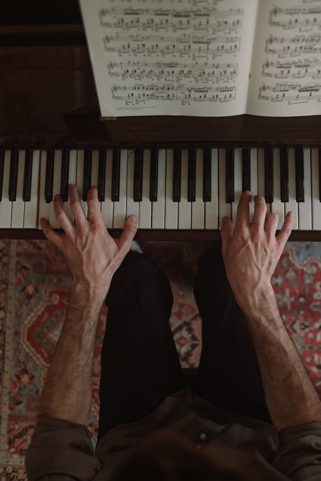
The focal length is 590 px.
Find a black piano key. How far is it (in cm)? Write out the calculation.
Pixel: (229, 175)
Opposite edges: (229, 149), (229, 203)
Span in pixels = 203 - 149 = 54 px
True span ≈ 9.5 cm
Depth = focal length · true span / span in pixels = 590 · 9.5 / 54 = 103.8 cm
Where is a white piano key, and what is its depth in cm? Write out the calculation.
Pixel: (277, 189)
Opposite edges: (274, 149), (279, 229)
Span in pixels = √((279 - 274)² + (229 - 149)²) = 80 px
True span ≈ 14.2 cm
Depth = focal length · true span / span in pixels = 590 · 14.2 / 80 = 104.7 cm
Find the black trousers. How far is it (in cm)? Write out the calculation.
Pixel: (157, 351)
Opposite edges: (106, 326), (258, 369)
Span in pixels = √((258 - 106)² + (369 - 326)²) = 158 px
True span ≈ 30.2 cm
Depth = focal length · true span / span in pixels = 590 · 30.2 / 158 = 112.8 cm
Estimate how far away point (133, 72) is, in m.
0.881
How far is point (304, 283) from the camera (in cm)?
135.6
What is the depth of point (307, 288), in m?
1.354
